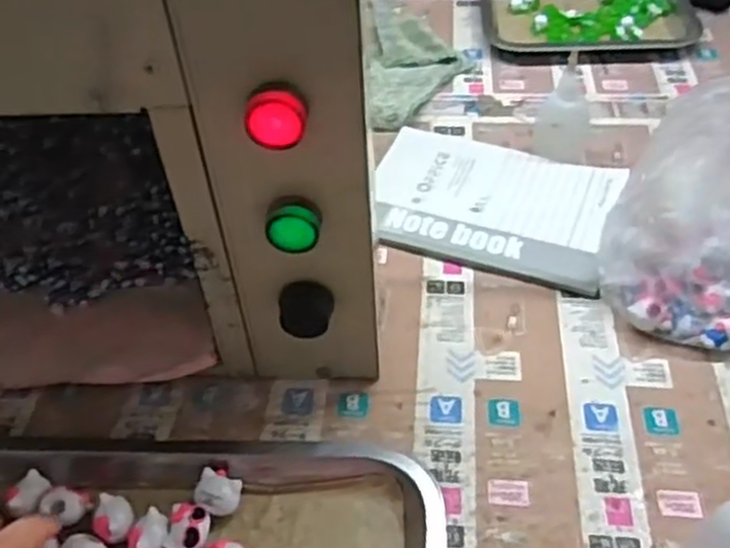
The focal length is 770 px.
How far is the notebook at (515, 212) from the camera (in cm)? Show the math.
Edge pixels: (374, 175), (603, 230)
Physical size ≈ 19.0 cm
Size in pixels = √((603 - 374)² + (230 - 175)²) = 236 px
Depth = focal length · physical size / size in pixels = 770 · 19.0 / 236 = 62.0 cm
